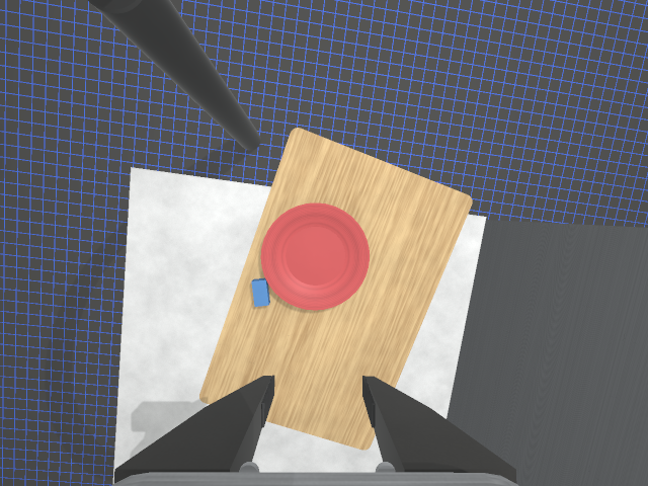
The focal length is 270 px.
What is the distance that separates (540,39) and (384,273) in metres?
1.444

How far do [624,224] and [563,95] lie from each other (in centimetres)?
67.0

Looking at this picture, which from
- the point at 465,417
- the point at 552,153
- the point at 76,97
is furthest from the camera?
the point at 552,153

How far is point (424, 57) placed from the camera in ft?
3.815

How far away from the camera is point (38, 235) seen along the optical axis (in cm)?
116.9

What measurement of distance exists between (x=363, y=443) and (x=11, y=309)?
160.8cm

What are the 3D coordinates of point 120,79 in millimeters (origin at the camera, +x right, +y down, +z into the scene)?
(-824, -664, 1115)

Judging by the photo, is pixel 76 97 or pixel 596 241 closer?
pixel 596 241

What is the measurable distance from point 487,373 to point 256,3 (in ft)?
4.915

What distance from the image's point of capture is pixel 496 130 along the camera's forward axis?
3.979 ft

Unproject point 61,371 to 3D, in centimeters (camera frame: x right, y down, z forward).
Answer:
(-118.7, 57.9, 124.2)

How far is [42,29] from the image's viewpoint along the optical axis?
1.081 m

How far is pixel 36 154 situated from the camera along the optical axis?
1132 mm

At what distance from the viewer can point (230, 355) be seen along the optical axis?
0.439 m

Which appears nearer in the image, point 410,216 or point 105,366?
point 410,216

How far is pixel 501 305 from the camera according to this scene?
0.615 meters

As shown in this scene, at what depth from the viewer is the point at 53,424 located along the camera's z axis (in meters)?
1.269
